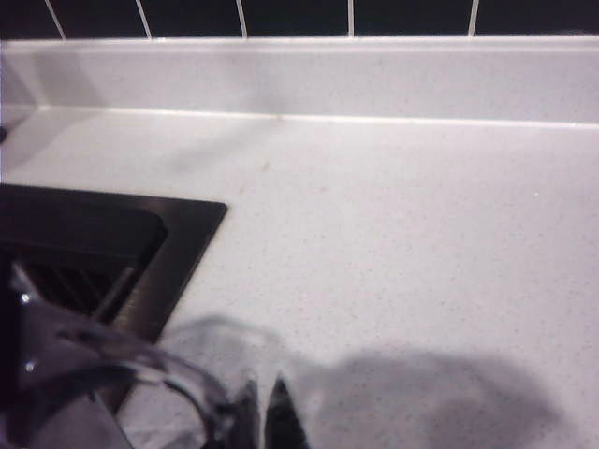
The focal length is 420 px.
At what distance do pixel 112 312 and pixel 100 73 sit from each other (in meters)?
0.223

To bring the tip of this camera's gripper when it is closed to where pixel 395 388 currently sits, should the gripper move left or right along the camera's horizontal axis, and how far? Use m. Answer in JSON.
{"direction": "right", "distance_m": 0.044}

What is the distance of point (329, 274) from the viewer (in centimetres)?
21.2

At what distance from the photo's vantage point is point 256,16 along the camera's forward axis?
298 millimetres

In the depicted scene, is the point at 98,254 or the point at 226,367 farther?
the point at 98,254

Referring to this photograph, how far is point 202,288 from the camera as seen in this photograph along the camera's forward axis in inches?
8.37

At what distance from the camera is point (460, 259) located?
212mm

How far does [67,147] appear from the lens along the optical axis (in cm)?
32.8

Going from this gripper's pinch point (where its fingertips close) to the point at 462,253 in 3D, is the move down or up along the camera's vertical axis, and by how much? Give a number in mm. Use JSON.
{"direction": "up", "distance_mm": 22}

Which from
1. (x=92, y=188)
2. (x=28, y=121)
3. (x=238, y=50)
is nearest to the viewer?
(x=92, y=188)

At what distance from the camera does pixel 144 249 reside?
0.747 ft

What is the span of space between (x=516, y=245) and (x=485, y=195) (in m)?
0.040

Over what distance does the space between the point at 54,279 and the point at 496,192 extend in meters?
0.261

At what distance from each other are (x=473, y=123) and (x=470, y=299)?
154mm

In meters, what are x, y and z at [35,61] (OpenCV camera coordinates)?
(-0.221, -0.132, 0.348)

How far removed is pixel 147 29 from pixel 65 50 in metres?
0.072

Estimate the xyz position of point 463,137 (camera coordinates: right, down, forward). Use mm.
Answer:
(108, -58, 290)

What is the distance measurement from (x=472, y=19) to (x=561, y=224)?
0.140 meters

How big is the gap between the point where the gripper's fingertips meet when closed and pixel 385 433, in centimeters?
8.0

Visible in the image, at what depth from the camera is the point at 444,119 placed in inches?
11.93

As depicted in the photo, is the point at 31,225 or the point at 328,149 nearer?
the point at 31,225

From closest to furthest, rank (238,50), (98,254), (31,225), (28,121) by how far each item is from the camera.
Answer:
(98,254) → (31,225) → (238,50) → (28,121)

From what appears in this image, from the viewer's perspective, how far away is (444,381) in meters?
0.167

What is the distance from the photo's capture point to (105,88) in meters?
0.352

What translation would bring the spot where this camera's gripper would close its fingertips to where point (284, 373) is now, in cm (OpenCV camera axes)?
(0.1, 2.5, 8.0)

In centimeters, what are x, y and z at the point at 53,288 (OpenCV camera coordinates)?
(-14.3, 3.7, 24.4)

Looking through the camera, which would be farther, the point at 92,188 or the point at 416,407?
the point at 92,188
